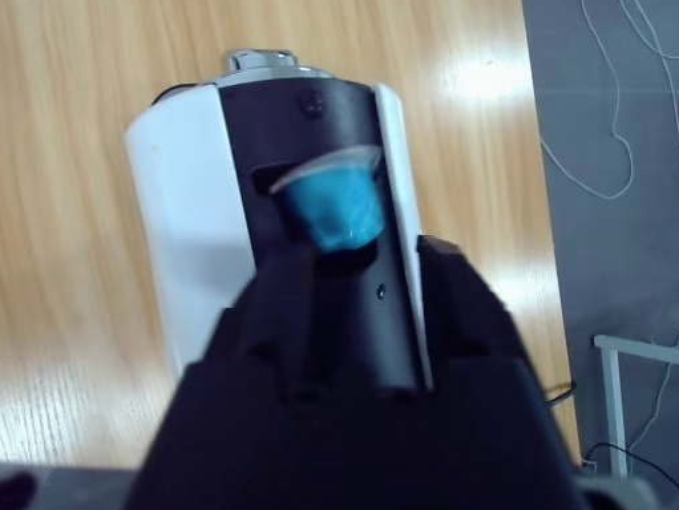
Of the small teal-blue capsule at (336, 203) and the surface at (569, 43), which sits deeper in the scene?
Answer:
the surface at (569, 43)
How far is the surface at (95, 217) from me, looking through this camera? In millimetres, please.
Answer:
284 millimetres
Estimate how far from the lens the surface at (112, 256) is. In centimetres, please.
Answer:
28.8 centimetres
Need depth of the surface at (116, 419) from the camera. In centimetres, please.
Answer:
28.6 centimetres
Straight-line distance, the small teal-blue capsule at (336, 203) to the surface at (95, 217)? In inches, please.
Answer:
9.6 inches
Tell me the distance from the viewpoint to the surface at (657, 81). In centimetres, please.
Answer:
174.8 centimetres
